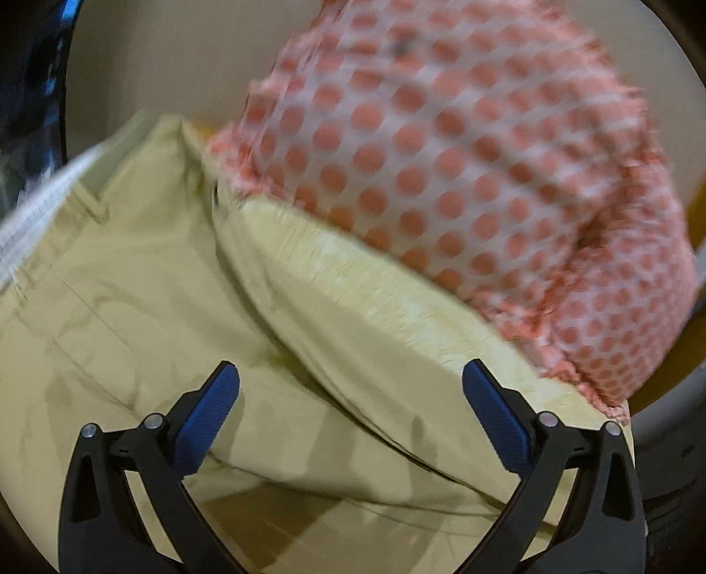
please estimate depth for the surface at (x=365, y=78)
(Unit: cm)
~19.2 cm.
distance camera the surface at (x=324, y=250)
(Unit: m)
~0.228 m.
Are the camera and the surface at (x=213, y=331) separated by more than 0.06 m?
Yep.
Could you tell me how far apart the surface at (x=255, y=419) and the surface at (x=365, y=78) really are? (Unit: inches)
~10.8 in.
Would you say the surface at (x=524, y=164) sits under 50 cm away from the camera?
Yep.
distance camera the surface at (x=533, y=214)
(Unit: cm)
~22.9 cm.
